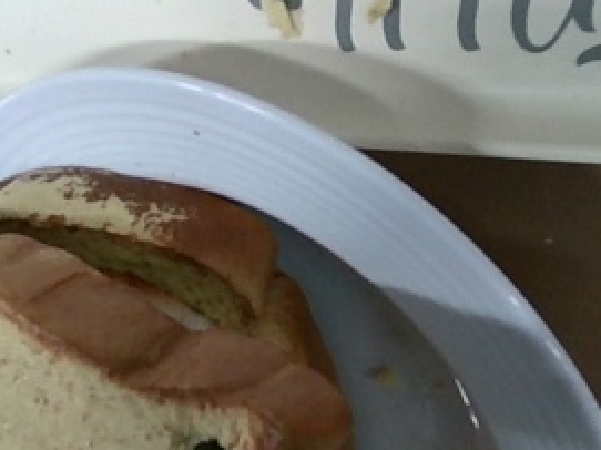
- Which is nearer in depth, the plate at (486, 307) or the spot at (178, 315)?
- The plate at (486, 307).
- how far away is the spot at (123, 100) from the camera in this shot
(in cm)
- About 19.2 cm.
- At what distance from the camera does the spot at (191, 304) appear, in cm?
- About 19.9 cm.
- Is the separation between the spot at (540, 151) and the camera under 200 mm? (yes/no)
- Yes.
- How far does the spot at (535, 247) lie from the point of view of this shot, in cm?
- About 19.2 cm.
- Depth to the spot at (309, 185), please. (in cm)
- About 17.7 cm.
